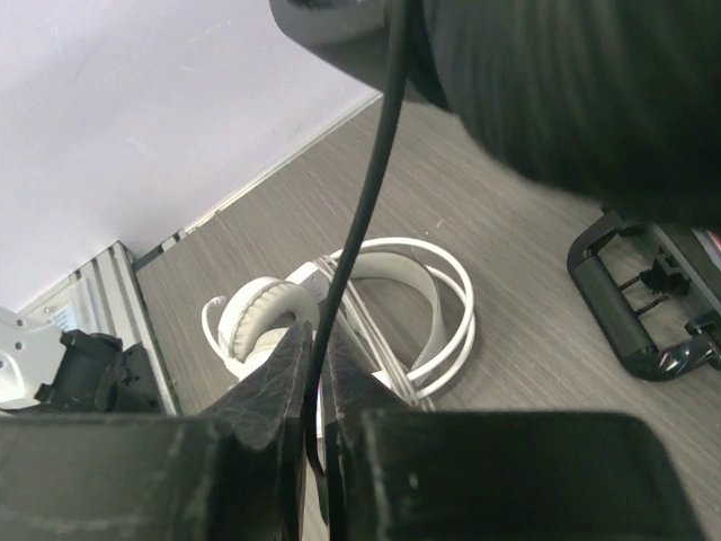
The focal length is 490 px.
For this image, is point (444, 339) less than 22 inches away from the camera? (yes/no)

Yes.

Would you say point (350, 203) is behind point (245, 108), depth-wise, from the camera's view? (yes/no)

No.

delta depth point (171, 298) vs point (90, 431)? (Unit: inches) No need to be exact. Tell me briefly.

by 22 inches

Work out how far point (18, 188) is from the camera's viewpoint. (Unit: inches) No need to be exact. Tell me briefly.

23 inches, roughly.

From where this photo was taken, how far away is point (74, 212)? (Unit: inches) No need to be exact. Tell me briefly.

Roughly 25 inches from the viewpoint.

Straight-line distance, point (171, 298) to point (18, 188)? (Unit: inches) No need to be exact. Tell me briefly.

approx 9 inches

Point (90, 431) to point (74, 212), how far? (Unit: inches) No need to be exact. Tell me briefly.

About 28 inches, straight-line.

